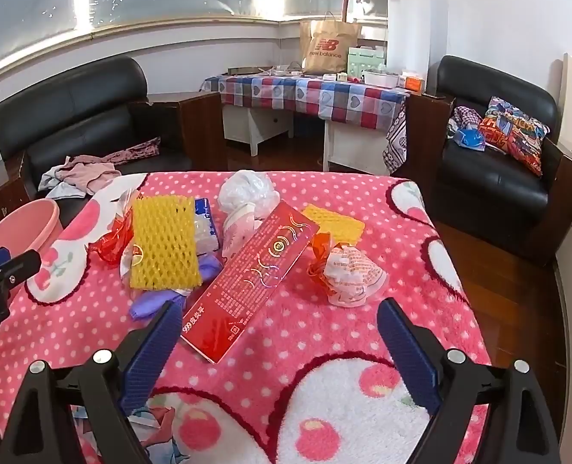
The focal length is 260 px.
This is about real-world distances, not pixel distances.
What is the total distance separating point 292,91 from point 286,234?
125.7cm

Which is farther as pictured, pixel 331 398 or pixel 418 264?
pixel 418 264

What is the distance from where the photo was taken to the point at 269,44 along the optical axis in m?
1.823

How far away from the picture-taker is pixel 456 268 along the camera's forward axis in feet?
2.876

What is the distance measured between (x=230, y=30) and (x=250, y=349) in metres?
1.985

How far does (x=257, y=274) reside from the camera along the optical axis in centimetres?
19.4

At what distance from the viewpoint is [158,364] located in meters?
0.082

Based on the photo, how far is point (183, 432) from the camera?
132mm

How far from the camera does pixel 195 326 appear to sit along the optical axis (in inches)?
6.81

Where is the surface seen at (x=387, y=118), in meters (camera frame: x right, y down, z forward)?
(0.452, -0.504, 1.036)

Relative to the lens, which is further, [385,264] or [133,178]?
[133,178]

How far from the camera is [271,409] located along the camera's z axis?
5.98 inches

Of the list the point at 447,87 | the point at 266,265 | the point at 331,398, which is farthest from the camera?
the point at 447,87

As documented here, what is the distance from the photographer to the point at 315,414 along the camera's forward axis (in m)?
0.148

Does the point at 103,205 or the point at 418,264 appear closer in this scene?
the point at 418,264

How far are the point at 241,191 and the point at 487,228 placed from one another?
113.7 centimetres

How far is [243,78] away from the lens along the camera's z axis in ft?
4.432

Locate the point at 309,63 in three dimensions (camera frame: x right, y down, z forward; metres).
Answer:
(0.151, -1.055, 1.408)

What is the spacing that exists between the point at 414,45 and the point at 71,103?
186.0 cm

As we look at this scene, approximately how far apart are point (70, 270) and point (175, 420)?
23.1 centimetres

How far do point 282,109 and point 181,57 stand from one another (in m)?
0.764

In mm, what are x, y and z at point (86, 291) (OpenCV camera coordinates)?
(-218, 66, 223)

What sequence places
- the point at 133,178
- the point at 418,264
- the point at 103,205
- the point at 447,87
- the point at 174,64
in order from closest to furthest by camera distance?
the point at 418,264, the point at 103,205, the point at 133,178, the point at 447,87, the point at 174,64
